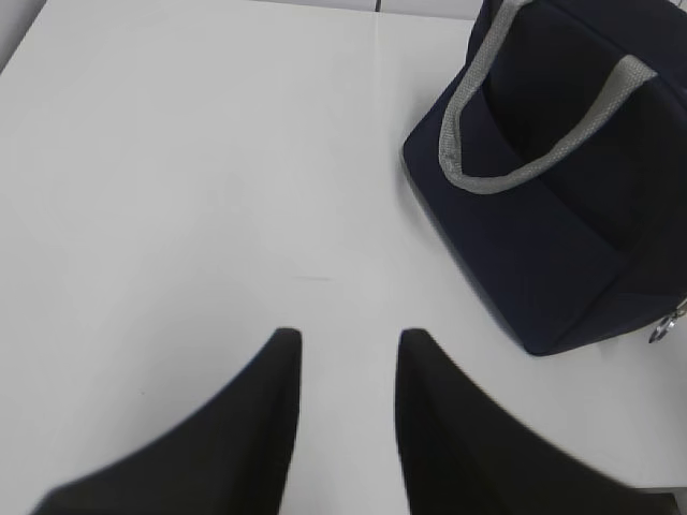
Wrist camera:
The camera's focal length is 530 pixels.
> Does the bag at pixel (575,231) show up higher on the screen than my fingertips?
Yes
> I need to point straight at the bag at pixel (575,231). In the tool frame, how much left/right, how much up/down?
Right by 0.138 m, down by 0.038 m
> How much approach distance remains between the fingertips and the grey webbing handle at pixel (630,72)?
0.182 m
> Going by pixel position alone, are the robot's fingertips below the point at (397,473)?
No
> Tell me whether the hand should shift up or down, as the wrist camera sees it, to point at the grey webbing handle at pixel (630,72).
Up
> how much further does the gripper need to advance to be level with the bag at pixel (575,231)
0.203 m
